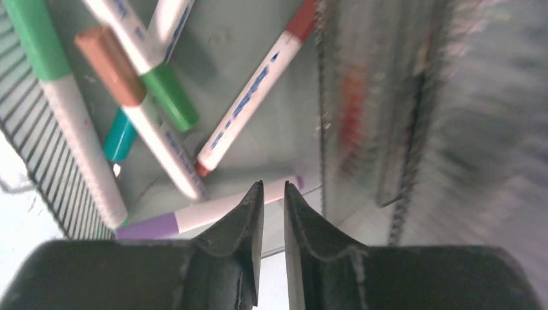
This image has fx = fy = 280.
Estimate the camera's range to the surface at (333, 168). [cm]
13.9 cm
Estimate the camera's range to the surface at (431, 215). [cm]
8.4 cm
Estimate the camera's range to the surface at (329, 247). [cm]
6.7 cm
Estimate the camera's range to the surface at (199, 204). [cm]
17.1 cm
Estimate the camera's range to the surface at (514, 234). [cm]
6.2 cm
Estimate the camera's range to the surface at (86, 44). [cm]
9.9 cm
